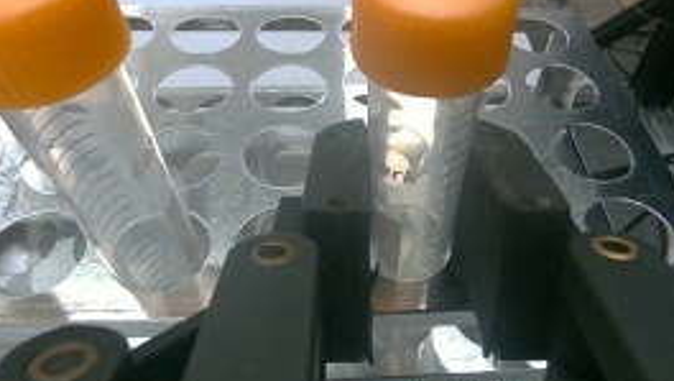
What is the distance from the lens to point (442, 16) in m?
0.059

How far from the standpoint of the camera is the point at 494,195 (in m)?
0.079

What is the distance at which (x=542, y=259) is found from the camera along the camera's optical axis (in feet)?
0.250

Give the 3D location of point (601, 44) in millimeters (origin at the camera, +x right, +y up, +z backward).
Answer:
(614, 338, -1238)

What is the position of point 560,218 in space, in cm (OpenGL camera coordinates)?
(3.1, -0.4, -7.4)

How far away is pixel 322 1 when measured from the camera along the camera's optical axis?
0.306 metres

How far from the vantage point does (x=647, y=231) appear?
0.317 feet

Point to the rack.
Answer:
[277, 31]

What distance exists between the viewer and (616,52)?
1488 mm

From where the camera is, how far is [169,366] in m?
0.070

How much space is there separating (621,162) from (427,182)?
0.060 m

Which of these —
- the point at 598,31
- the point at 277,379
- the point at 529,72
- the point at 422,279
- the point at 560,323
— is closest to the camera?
the point at 277,379

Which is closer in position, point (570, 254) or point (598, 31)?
point (570, 254)

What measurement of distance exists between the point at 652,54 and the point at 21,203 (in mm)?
1472

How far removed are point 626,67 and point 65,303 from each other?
63.80 inches

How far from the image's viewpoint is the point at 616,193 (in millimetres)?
102

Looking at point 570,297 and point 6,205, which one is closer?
point 570,297

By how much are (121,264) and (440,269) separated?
54 millimetres
